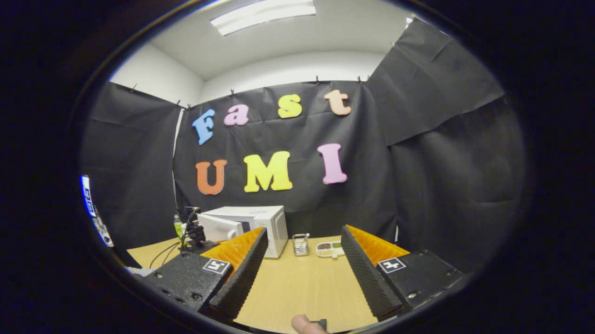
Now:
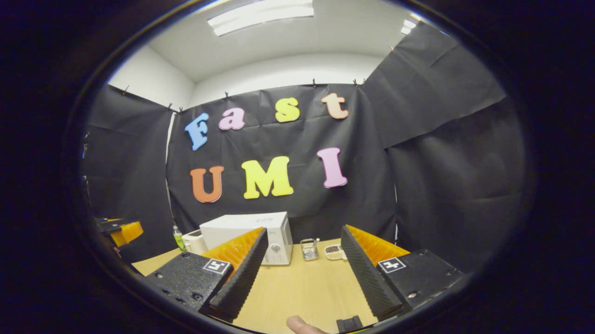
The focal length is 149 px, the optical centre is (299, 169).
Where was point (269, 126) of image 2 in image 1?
[272, 122]
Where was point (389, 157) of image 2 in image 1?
[392, 155]
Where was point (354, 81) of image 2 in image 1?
[358, 78]
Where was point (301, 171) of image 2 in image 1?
[301, 167]
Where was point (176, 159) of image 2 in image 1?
[183, 153]
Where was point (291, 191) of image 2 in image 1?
[290, 186]
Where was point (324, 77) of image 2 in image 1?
[328, 74]
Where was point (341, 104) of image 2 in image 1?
[344, 100]
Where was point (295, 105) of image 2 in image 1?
[298, 102]
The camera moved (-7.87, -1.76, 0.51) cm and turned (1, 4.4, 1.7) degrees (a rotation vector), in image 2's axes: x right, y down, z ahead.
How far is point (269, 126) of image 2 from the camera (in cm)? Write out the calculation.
Match in image 1: (272, 122)
Lens distortion: too large to triangulate
Estimated depth ≈ 106.0 cm
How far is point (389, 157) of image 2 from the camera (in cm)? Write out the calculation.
Match in image 1: (392, 155)
Lens distortion: too large to triangulate
Estimated depth ≈ 93.6 cm
